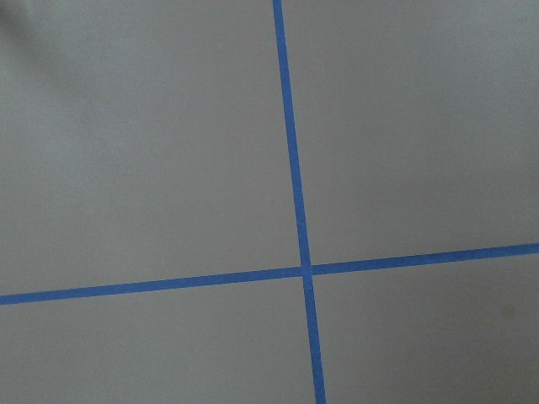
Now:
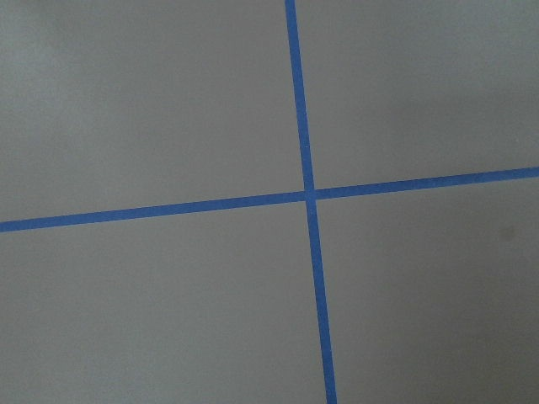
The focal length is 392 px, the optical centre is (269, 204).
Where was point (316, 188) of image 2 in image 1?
[312, 263]
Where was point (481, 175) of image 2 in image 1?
[476, 252]
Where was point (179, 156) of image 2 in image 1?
[185, 233]
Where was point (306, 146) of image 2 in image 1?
[303, 223]
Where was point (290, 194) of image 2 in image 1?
[288, 269]
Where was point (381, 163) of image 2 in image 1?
[376, 240]
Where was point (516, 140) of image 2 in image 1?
[511, 217]
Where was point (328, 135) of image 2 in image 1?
[323, 213]
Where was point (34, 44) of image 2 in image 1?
[63, 134]
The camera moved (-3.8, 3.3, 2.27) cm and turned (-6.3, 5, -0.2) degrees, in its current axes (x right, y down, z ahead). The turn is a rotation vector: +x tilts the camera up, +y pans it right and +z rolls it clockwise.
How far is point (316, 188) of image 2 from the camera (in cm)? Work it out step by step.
Match in image 1: (312, 263)
Lens distortion: small
Without the rotation = (312, 263) rotated by (6.3, -5, 0.2) degrees = (277, 219)
Shift in x = 277 - 316 = -39 px
Pixels from centre = 277 - 269 = 8 px
Depth = (focal length * move right - pixels from centre * move ahead) / shift = (392 * (-3.8) - 8 * 2.27) / (-39) = (-1489.6 - 18.16) / (-39) = -1507.76 / (-39) = 38.7 cm
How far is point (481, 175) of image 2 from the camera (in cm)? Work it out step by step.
Match in image 1: (476, 252)
Lens distortion: small
Without the rotation = (476, 252) rotated by (6.3, -5, 0.2) degrees = (433, 208)
Shift in x = 433 - 481 = -48 px
Pixels from centre = 433 - 269 = 164 px
Depth = (focal length * move right - pixels from centre * move ahead) / shift = (392 * (-3.8) - 164 * 2.27) / (-48) = (-1489.6 - 372.28) / (-48) = -1861.88 / (-48) = 38.8 cm
